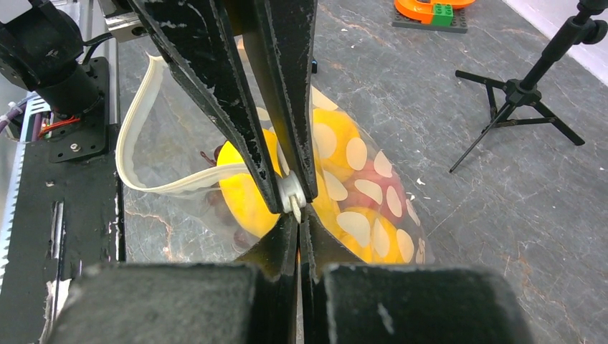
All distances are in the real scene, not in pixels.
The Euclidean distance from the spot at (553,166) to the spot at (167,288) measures 48.8cm.
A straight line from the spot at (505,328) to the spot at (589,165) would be 49.8cm long.
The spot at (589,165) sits 39.0cm from the camera.
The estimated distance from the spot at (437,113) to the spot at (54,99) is 51.1cm.
